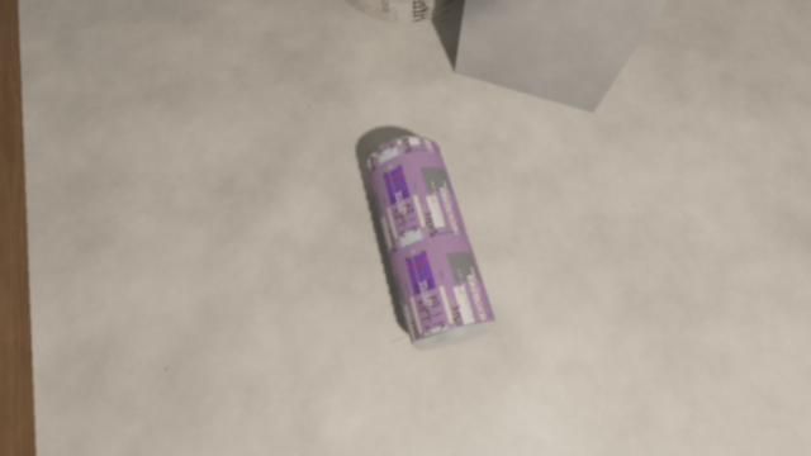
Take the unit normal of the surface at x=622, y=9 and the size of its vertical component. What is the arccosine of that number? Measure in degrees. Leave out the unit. 90
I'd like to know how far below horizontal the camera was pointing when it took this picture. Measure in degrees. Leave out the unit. 69
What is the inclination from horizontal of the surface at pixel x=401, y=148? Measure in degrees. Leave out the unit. 7
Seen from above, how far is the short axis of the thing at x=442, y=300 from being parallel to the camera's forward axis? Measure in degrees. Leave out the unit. 76
